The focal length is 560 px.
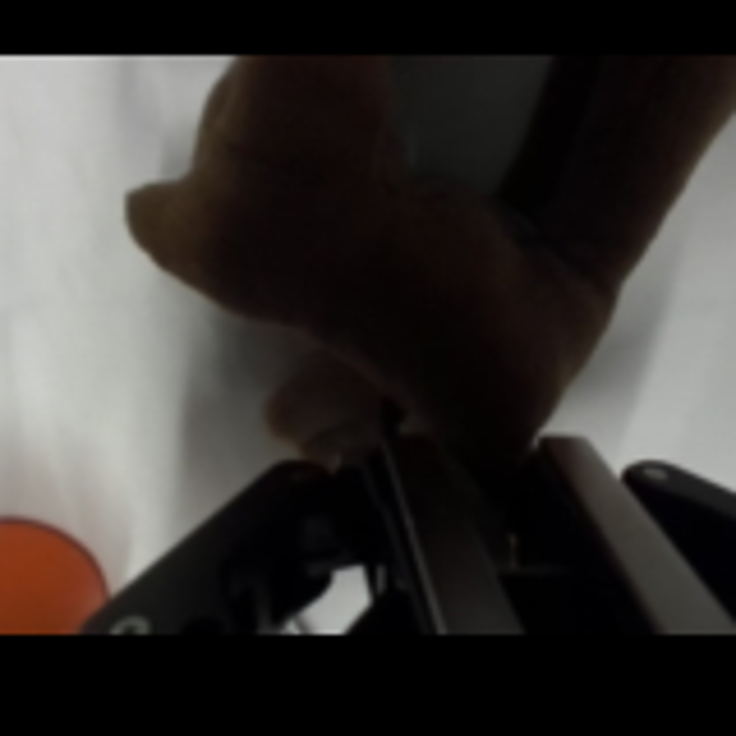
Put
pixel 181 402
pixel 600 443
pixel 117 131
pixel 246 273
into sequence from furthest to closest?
pixel 600 443, pixel 181 402, pixel 117 131, pixel 246 273

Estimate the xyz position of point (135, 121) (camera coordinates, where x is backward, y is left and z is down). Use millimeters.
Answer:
(-142, 62, -65)

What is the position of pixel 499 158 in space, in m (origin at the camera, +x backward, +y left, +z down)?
(-0.157, -0.036, -0.059)

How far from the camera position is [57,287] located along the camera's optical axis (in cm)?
15.4

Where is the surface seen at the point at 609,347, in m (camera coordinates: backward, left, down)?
(-0.179, -0.075, -0.007)

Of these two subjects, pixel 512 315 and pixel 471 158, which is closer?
pixel 512 315

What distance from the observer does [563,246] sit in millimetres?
138

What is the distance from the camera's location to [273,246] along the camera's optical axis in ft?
0.397

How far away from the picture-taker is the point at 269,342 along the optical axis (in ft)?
0.544

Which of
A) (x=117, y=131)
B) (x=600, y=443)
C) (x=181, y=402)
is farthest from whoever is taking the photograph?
(x=600, y=443)

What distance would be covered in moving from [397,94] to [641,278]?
9.1cm

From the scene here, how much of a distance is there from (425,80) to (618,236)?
0.213ft

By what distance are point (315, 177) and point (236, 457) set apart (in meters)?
0.096

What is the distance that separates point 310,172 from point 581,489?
0.083m

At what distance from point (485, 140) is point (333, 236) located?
6.2 cm

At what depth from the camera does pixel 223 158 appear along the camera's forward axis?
119mm

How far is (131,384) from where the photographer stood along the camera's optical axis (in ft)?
0.543

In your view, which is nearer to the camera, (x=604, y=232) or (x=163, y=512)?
(x=604, y=232)

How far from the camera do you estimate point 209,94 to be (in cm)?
14.0

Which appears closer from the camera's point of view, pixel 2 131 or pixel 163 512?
pixel 2 131

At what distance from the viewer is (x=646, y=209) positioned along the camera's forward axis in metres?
0.133

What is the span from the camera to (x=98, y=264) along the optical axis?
0.502ft

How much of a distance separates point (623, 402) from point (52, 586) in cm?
18.6
